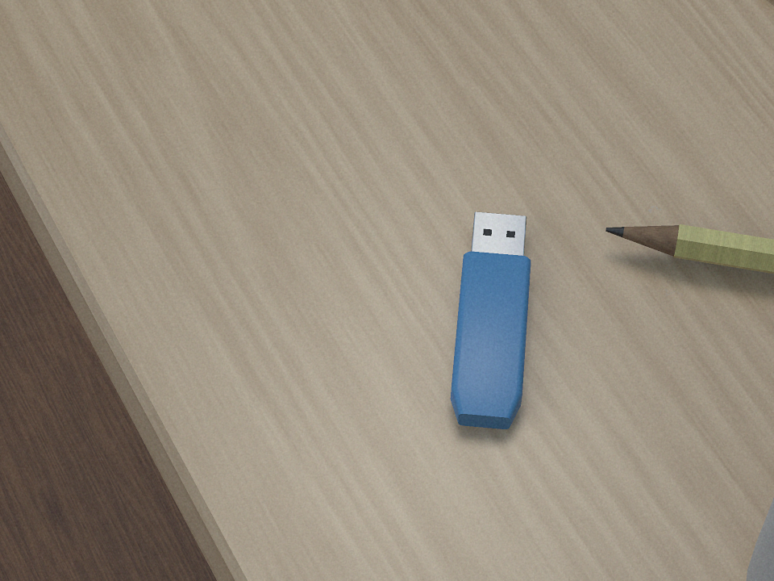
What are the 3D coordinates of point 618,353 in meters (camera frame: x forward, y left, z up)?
(0.408, -0.051, -0.014)

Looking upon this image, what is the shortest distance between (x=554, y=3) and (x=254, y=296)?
11.4cm

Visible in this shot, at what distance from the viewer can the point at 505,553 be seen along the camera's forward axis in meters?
0.380

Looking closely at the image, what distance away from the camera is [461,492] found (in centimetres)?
38.8

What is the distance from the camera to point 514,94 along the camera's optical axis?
1.472 feet

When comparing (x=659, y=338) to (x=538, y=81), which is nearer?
(x=659, y=338)

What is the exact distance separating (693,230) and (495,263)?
1.78 inches

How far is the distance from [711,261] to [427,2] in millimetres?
104

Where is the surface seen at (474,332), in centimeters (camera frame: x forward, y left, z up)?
(40.2, -1.9, -0.9)

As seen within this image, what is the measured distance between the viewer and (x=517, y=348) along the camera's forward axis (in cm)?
40.0

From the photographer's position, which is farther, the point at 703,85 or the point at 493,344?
the point at 703,85

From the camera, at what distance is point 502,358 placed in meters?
0.398

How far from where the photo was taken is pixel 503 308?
15.96 inches

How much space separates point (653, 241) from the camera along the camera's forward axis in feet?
1.361

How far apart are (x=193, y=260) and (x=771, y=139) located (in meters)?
0.141

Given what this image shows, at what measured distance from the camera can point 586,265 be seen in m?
0.421

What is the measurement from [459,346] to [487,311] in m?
0.011

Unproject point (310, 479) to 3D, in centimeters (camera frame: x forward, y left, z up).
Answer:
(39.0, 1.6, -4.0)

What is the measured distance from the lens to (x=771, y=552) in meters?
0.349
